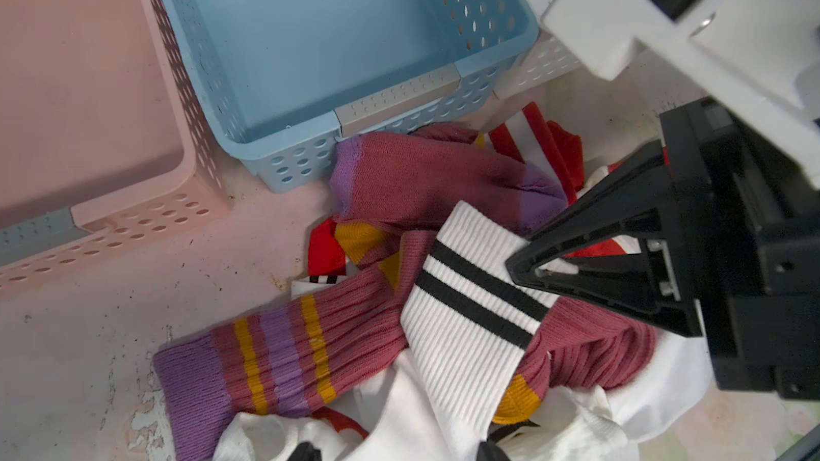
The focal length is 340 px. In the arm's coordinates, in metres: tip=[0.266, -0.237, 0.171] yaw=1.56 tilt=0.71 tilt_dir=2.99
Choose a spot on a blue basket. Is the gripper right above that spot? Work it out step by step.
Blue basket: pixel (344, 29)
Going straight down, the gripper lands at: (376, 385)
Offset right in the picture ~ -0.031 m
Offset up in the picture ~ 0.272 m
Picture right, in the arm's axes = (cos(yaw), sin(yaw)) = (cos(1.56), sin(1.56)) = (0.011, 1.000)
Picture up, in the arm's axes = (-sin(yaw), cos(yaw)) = (-1.000, 0.011)
Move = offset right * picture right + offset up * picture up = -0.031 * (0.011, 1.000) + 0.272 * (-1.000, 0.011) = (-0.272, -0.028) m
Target = tip + move = (0.266, -0.237) + (-0.272, -0.028) = (-0.006, -0.265) m
Length of the move = sqrt((-0.272)**2 + (-0.028)**2) = 0.273 m
Lined up (within 0.02 m)? 0.273 >= 0.02, so no
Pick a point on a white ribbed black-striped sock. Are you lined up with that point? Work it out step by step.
White ribbed black-striped sock: pixel (469, 318)
Going straight down, the gripper lands at: (376, 385)
Offset right in the picture ~ 0.049 m
Offset up in the picture ~ 0.038 m
Picture right, in the arm's axes = (cos(yaw), sin(yaw)) = (cos(1.56), sin(1.56)) = (0.011, 1.000)
Picture up, in the arm's axes = (-sin(yaw), cos(yaw)) = (-1.000, 0.011)
Move = offset right * picture right + offset up * picture up = 0.049 * (0.011, 1.000) + 0.038 * (-1.000, 0.011) = (-0.037, 0.049) m
Target = tip + move = (0.266, -0.237) + (-0.037, 0.049) = (0.229, -0.188) m
Length of the move = sqrt((-0.037)**2 + 0.049**2) = 0.061 m
Lined up (within 0.02 m)? 0.061 >= 0.02, so no
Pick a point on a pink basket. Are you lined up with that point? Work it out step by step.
Pink basket: pixel (61, 114)
Going straight down, the gripper lands at: (376, 385)
Offset right in the picture ~ -0.244 m
Offset up in the picture ~ 0.186 m
Picture right, in the arm's axes = (cos(yaw), sin(yaw)) = (cos(1.56), sin(1.56)) = (0.011, 1.000)
Picture up, in the arm's axes = (-sin(yaw), cos(yaw)) = (-1.000, 0.011)
Move = offset right * picture right + offset up * picture up = -0.244 * (0.011, 1.000) + 0.186 * (-1.000, 0.011) = (-0.189, -0.242) m
Target = tip + move = (0.266, -0.237) + (-0.189, -0.242) = (0.077, -0.479) m
Length of the move = sqrt((-0.189)**2 + (-0.242)**2) = 0.307 m
Lined up (within 0.02 m)? 0.307 >= 0.02, so no
